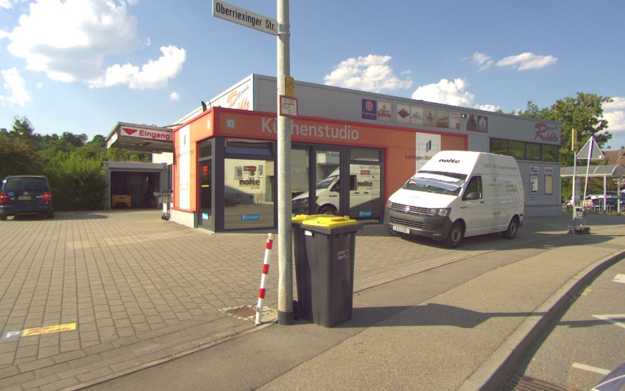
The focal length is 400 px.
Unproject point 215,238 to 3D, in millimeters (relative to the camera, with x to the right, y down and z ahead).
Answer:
(-2279, 956, 9214)

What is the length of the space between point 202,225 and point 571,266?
8674mm

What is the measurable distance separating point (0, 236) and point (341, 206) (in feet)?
30.0

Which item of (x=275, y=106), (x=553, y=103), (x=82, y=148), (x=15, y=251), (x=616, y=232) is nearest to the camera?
(x=15, y=251)

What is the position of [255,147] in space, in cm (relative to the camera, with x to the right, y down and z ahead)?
(-159, -128, 1096)

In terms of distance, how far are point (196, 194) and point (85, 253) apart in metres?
4.53

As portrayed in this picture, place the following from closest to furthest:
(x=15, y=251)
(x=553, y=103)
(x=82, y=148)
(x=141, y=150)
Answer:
(x=15, y=251) < (x=141, y=150) < (x=82, y=148) < (x=553, y=103)

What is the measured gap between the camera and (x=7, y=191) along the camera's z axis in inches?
541

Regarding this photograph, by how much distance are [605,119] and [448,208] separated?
47.0m

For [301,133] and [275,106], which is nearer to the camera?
[301,133]

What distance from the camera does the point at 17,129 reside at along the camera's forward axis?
82.2 ft

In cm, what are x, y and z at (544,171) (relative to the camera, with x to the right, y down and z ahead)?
(1149, -113, 2082)

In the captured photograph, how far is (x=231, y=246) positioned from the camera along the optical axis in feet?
27.5

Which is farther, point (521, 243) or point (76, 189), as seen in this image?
point (76, 189)

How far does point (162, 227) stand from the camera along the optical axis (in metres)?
11.5

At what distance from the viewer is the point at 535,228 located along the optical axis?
14.7 m

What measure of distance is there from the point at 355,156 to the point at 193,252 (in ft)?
21.8

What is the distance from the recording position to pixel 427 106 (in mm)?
16408

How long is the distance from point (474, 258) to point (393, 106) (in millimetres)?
8392

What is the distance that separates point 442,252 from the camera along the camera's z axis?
9083 mm

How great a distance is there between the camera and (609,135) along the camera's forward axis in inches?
1840

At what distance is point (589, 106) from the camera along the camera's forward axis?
154ft

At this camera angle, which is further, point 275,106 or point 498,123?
point 498,123
